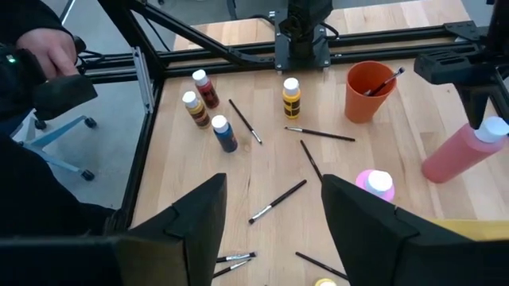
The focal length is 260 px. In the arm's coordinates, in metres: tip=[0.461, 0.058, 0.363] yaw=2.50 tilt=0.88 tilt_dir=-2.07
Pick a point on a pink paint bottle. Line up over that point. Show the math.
Pink paint bottle: at (472, 144)
Where the gripper would land: (297, 259)
Error right in the image: about 0.244 m
Error up in the image: about 0.126 m
Image right, in the arm's axes = (cos(yaw), sin(yaw)) = (cos(2.50), sin(2.50)) = (-0.801, 0.598)
Image up, in the arm's axes = (-sin(yaw), cos(yaw)) = (-0.598, -0.801)
Move = error right * image right + error up * image up = 0.244 * (-0.801, 0.598) + 0.126 * (-0.598, -0.801) = (-0.271, 0.045) m
Goal = tip + move = (0.461, 0.058) + (-0.271, 0.045) = (0.190, 0.103) m
Distance to move = sqrt((-0.271)^2 + 0.045^2) = 0.275 m
Lined up to begin with (within 0.02 m)? 0.275 >= 0.02, so no
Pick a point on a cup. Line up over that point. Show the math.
Cup: at (370, 72)
Where the gripper would land: (297, 259)
Error right in the image: about 0.158 m
Error up in the image: about 0.304 m
Image right, in the arm's axes = (cos(yaw), sin(yaw)) = (cos(2.50), sin(2.50)) = (-0.801, 0.598)
Image up, in the arm's axes = (-sin(yaw), cos(yaw)) = (-0.598, -0.801)
Move = error right * image right + error up * image up = 0.158 * (-0.801, 0.598) + 0.304 * (-0.598, -0.801) = (-0.308, -0.149) m
Goal = tip + move = (0.461, 0.058) + (-0.308, -0.149) = (0.153, -0.091) m
Distance to move = sqrt((-0.308)^2 + (-0.149)^2) = 0.342 m
Lined up to begin with (within 0.02 m)? 0.342 >= 0.02, so no
